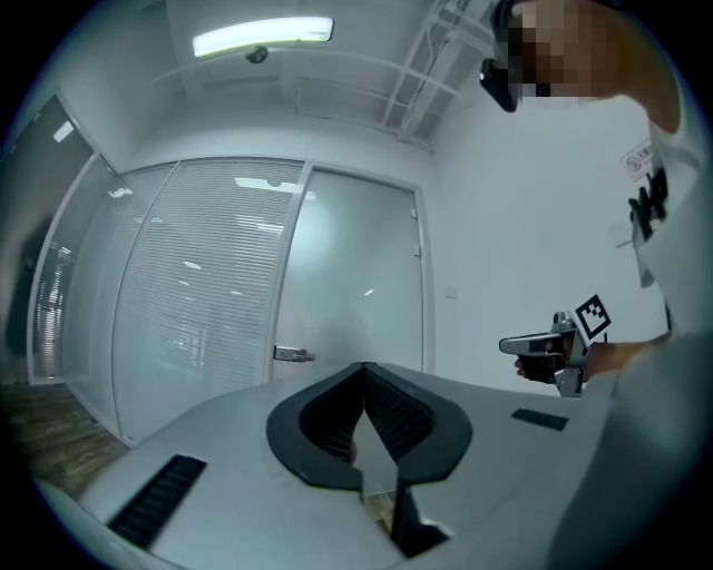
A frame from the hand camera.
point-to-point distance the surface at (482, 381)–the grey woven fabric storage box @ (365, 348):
no grey woven fabric storage box visible
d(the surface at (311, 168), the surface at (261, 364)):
128 cm
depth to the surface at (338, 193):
108 cm
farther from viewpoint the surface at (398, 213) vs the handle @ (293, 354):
the surface at (398, 213)
